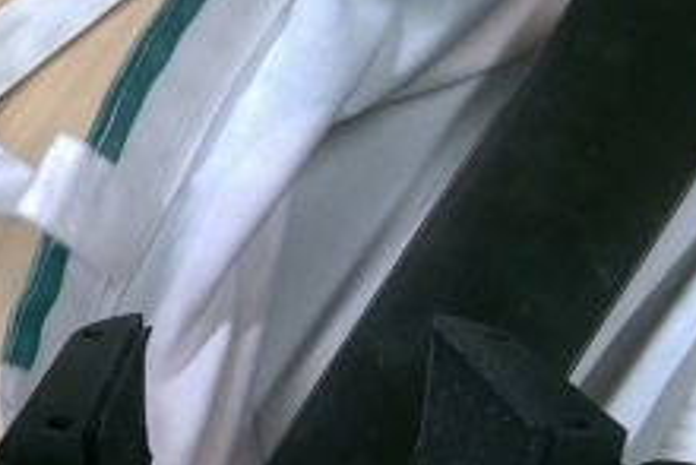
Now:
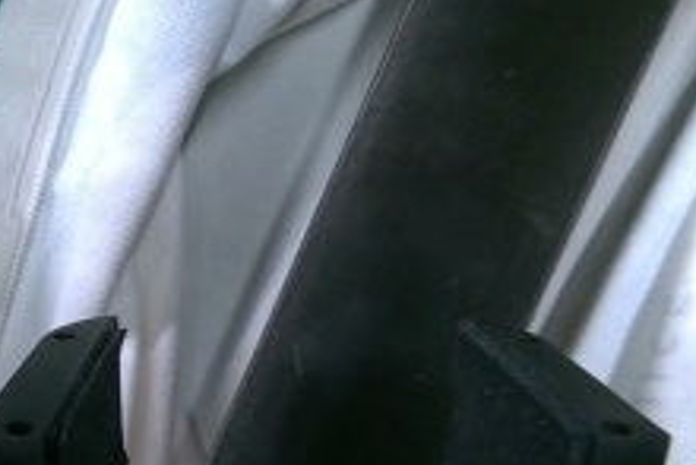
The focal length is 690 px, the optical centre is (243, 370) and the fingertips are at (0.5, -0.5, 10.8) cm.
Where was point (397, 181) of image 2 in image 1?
[486, 221]
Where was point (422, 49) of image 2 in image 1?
[522, 120]
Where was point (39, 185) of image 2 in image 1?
[180, 178]
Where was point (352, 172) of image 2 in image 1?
[451, 207]
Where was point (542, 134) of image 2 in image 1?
[613, 202]
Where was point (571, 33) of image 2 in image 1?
[646, 127]
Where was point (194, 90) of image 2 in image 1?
[320, 127]
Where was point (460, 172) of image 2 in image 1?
[540, 222]
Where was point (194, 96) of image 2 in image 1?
[319, 132]
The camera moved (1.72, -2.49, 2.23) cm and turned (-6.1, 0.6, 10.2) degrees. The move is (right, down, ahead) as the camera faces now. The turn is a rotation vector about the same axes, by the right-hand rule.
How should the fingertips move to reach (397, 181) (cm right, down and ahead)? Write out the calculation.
Match in image 1: (486, 221)
Lens distortion: small
Corrected for the turn = (486, 221) rotated by (6.1, -0.6, -10.2) degrees = (448, 101)
Shift in y = 101 - 181 = -80 px
Pixels from centre = 101 - 370 = -269 px
Depth = (focal length * move down - pixels from centre * move ahead) / shift = (690 * (-2.49) - (-269) * 2.23) / (-80) = (-1718.1 - (-599.87)) / (-80) = -1118.23 / (-80) = 14.0 cm
Right of the camera = (x - centre x) * depth / focal length = (397 - 243) * 14.0 / 690 = 3.1 cm
Down from the camera = (y - centre y) * depth / focal length = (181 - 370) * 14.0 / 690 = -3.8 cm
Offset = (right, down, depth) - fingertips = (3.1, -3.8, 14.0) - (0.5, -0.5, 10.8) = (2.6, -3.3, 3.2) cm
Between the fingers? no
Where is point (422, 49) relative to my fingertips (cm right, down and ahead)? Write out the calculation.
Match in image 1: (522, 120)
Lens distortion: small
Corrected for the turn = (522, 120) rotated by (6.1, -0.6, -10.2) degrees = (470, -13)
Shift in y = -13 - 49 = -62 px
Pixels from centre = -13 - 370 = -383 px
Depth = (focal length * move down - pixels from centre * move ahead) / shift = (690 * (-2.49) - (-383) * 2.23) / (-62) = (-1718.1 - (-854.09)) / (-62) = -864.01 / (-62) = 13.9 cm
Right of the camera = (x - centre x) * depth / focal length = (422 - 243) * 13.9 / 690 = 3.6 cm
Down from the camera = (y - centre y) * depth / focal length = (49 - 370) * 13.9 / 690 = -6.5 cm
Offset = (right, down, depth) - fingertips = (3.6, -6.5, 13.9) - (0.5, -0.5, 10.8) = (3.1, -6.0, 3.1) cm
Between the fingers? no
